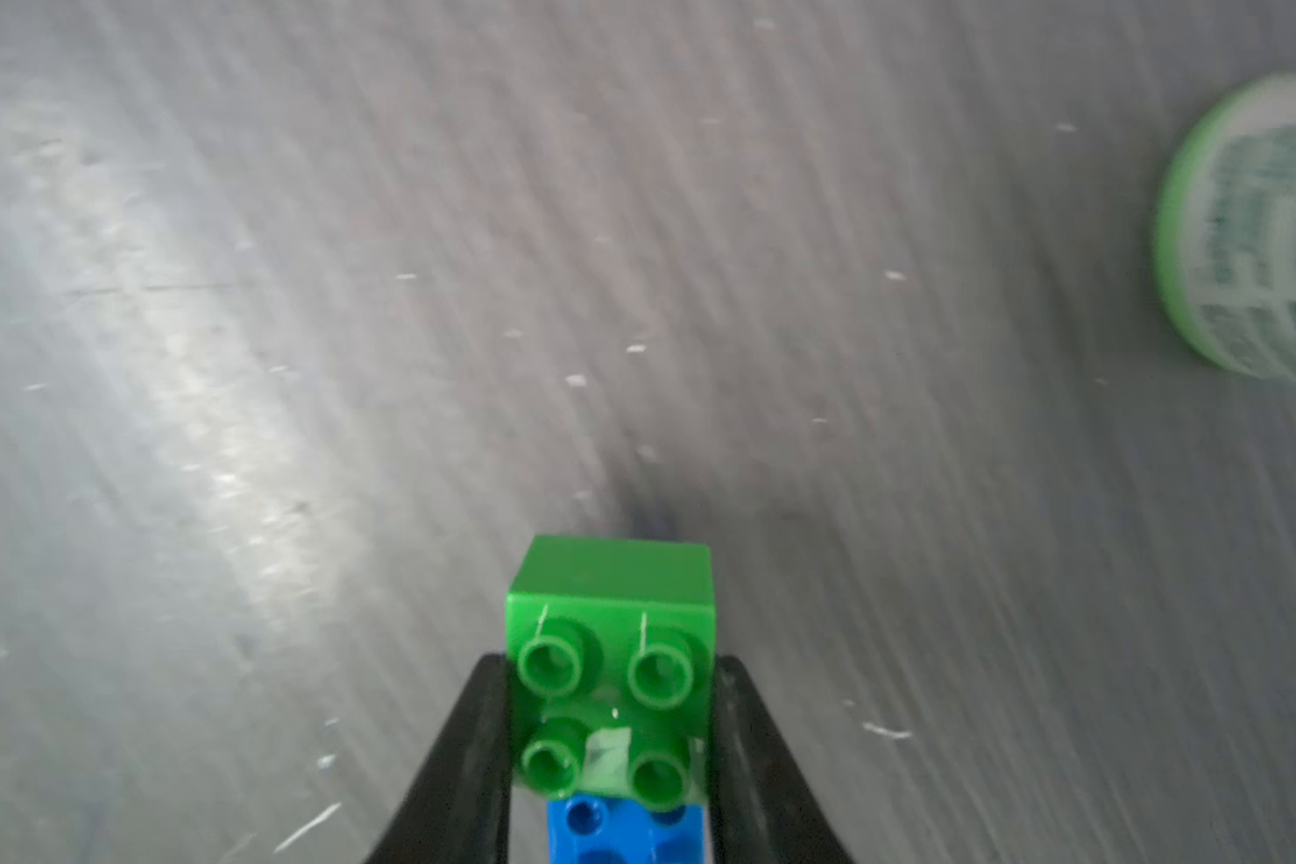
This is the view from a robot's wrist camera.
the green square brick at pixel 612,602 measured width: 3 centimeters
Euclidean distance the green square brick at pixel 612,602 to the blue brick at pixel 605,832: 4 centimeters
